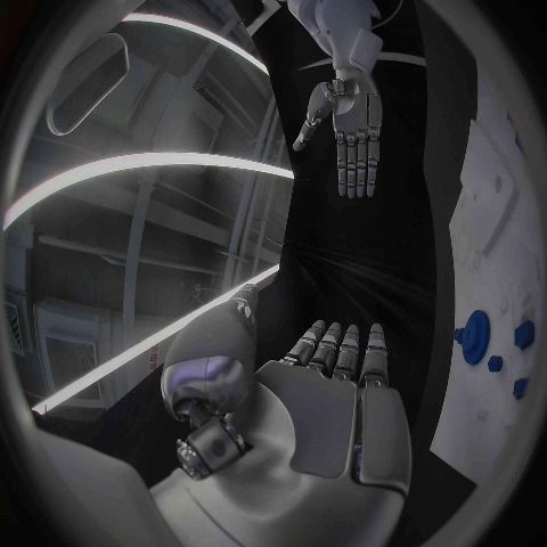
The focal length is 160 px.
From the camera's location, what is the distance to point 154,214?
1.541m

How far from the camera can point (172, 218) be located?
5.695 ft

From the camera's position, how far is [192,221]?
1938 mm

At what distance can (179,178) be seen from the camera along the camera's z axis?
170.4 centimetres

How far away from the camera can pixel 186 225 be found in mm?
1891
